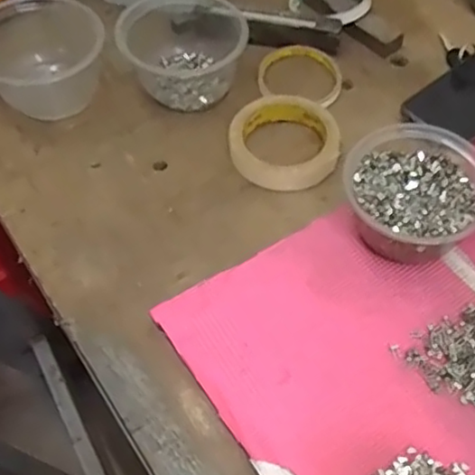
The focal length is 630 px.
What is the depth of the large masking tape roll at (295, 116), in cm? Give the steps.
Edge pixels: (228, 143), (340, 143)
Physical size ≈ 10.3 cm
Size in the image = 340 - 228 = 112 px
Distance from the camera = focal length · physical size / size in the image = 630 · 10.3 / 112 = 57.9 cm
